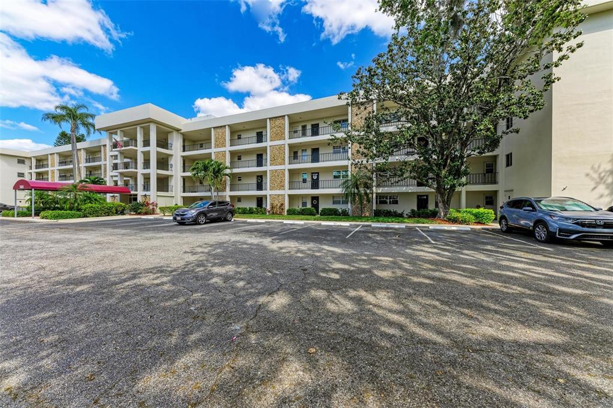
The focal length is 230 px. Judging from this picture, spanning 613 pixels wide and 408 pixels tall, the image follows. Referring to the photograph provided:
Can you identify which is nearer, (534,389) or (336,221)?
(534,389)

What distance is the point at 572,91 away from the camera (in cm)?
1246

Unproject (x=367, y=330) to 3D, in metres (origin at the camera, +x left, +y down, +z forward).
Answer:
(-0.73, 1.50, 2.78)

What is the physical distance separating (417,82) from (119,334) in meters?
17.2

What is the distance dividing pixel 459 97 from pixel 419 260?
490 inches

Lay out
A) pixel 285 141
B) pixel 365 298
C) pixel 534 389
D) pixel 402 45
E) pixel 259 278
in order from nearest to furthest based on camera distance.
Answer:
pixel 534 389
pixel 365 298
pixel 259 278
pixel 402 45
pixel 285 141

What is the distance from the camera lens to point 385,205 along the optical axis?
23.2 m

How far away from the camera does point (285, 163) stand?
952 inches

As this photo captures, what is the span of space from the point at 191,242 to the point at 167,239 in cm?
130

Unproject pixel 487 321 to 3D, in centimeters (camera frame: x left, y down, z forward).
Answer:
(-232, 151, 300)

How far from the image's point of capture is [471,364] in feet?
7.14

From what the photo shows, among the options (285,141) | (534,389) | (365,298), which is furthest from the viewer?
(285,141)

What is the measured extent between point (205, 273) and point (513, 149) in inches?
848

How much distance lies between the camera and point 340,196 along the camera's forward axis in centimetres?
2392

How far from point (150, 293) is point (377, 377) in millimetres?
3720

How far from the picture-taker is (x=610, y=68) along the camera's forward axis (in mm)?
11797

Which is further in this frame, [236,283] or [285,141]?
[285,141]

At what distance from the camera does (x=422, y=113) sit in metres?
14.8

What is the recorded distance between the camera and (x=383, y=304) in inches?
138

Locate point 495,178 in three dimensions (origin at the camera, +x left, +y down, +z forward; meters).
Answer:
(-15.90, -2.11, 19.62)

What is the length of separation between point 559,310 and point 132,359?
5357mm

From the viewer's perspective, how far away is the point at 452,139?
1475 cm
